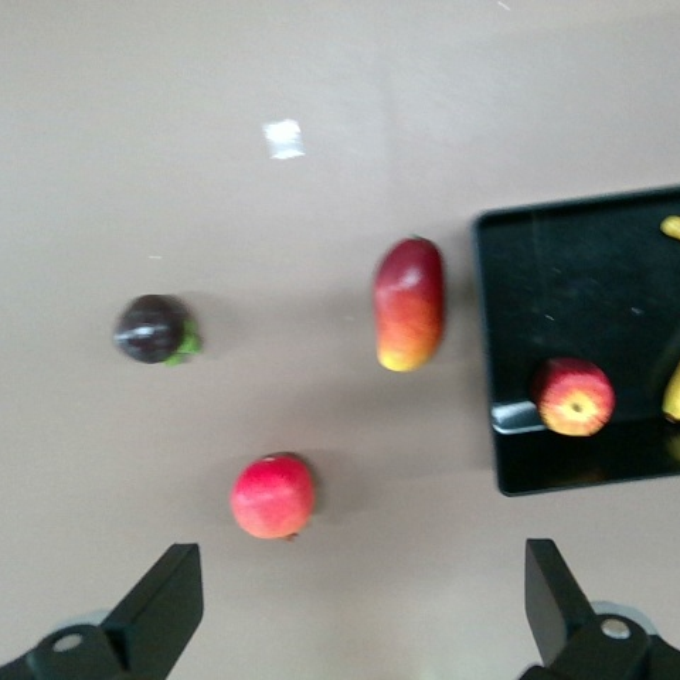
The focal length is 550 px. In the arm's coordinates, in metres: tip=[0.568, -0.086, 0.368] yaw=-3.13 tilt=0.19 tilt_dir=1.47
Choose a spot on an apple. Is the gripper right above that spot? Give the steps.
Apple: pixel (574, 397)
Spot straight below the gripper: (396, 317)
Error right in the picture ≈ 0.156 m
Error up in the picture ≈ -0.075 m
Picture right, in the arm's axes = (cos(yaw), sin(yaw)) = (cos(-3.13), sin(-3.13)) = (-1.000, -0.012)
Picture up, in the arm's axes = (-sin(yaw), cos(yaw)) = (0.012, -1.000)
Move = error right * picture right + error up * picture up = 0.156 * (-1.000, -0.012) + (-0.075) * (0.012, -1.000) = (-0.157, 0.073) m
Target = tip + move = (0.568, -0.086) + (-0.157, 0.073) = (0.411, -0.013) m
Distance to move = sqrt((-0.157)^2 + 0.073^2) = 0.173 m
Lined up (within 0.02 m)? 0.173 >= 0.02, so no
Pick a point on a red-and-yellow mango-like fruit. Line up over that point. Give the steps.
Red-and-yellow mango-like fruit: pixel (410, 303)
Spot straight below the gripper: (396, 317)
Error right in the picture ≈ 0.011 m
Error up in the picture ≈ 0.012 m
Picture right, in the arm's axes = (cos(yaw), sin(yaw)) = (cos(-3.13), sin(-3.13)) = (-1.000, -0.012)
Picture up, in the arm's axes = (-sin(yaw), cos(yaw)) = (0.012, -1.000)
Move = error right * picture right + error up * picture up = 0.011 * (-1.000, -0.012) + 0.012 * (0.012, -1.000) = (-0.011, -0.012) m
Target = tip + move = (0.568, -0.086) + (-0.011, -0.012) = (0.557, -0.098) m
Distance to move = sqrt((-0.011)^2 + (-0.012)^2) = 0.016 m
Lined up before the move (within 0.02 m)? 0.016 < 0.02, so yes
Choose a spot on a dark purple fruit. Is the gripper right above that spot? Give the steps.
Dark purple fruit: pixel (153, 329)
Spot straight below the gripper: (396, 317)
Error right in the picture ≈ -0.215 m
Error up in the picture ≈ -0.011 m
Picture right, in the arm's axes = (cos(yaw), sin(yaw)) = (cos(-3.13), sin(-3.13)) = (-1.000, -0.012)
Picture up, in the arm's axes = (-sin(yaw), cos(yaw)) = (0.012, -1.000)
Move = error right * picture right + error up * picture up = -0.215 * (-1.000, -0.012) + (-0.011) * (0.012, -1.000) = (0.215, 0.014) m
Target = tip + move = (0.568, -0.086) + (0.215, 0.014) = (0.783, -0.072) m
Distance to move = sqrt(0.215^2 + 0.014^2) = 0.215 m
Lined up (within 0.02 m)? 0.215 >= 0.02, so no
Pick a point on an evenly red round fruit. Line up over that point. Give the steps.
Evenly red round fruit: pixel (271, 496)
Spot straight below the gripper: (396, 317)
Error right in the picture ≈ -0.121 m
Error up in the picture ≈ -0.170 m
Picture right, in the arm's axes = (cos(yaw), sin(yaw)) = (cos(-3.13), sin(-3.13)) = (-1.000, -0.012)
Picture up, in the arm's axes = (-sin(yaw), cos(yaw)) = (0.012, -1.000)
Move = error right * picture right + error up * picture up = -0.121 * (-1.000, -0.012) + (-0.170) * (0.012, -1.000) = (0.119, 0.171) m
Target = tip + move = (0.568, -0.086) + (0.119, 0.171) = (0.687, 0.085) m
Distance to move = sqrt(0.119^2 + 0.171^2) = 0.208 m
Lined up before the move (within 0.02 m)? 0.208 >= 0.02, so no
